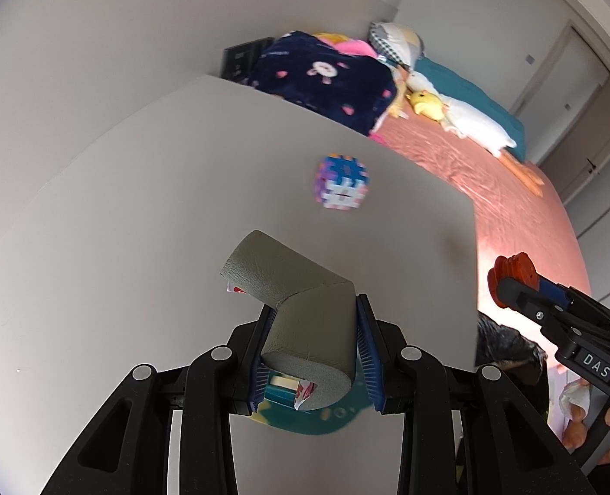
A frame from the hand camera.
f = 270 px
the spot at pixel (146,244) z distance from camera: 19.3 cm.
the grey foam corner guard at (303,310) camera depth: 9.4 cm.
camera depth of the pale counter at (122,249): 18.4 cm.
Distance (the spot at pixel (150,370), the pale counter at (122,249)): 16.1 cm.
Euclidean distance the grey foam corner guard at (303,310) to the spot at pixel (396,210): 23.0 cm.
